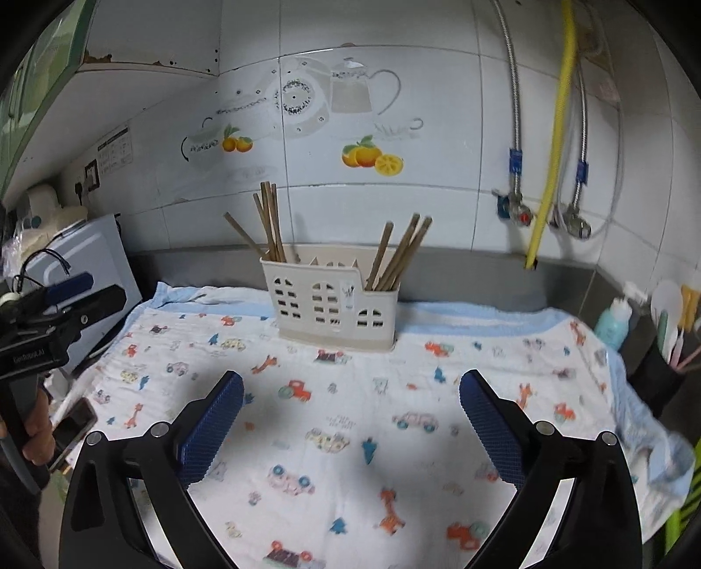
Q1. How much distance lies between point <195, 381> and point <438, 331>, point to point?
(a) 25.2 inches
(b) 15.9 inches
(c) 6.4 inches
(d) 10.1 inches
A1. b

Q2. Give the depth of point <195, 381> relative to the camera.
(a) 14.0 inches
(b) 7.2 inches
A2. a

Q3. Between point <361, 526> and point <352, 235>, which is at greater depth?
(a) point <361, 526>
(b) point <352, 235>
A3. b

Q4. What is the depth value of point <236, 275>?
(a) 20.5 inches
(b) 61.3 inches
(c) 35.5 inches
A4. a

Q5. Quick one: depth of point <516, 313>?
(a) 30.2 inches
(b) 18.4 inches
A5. b

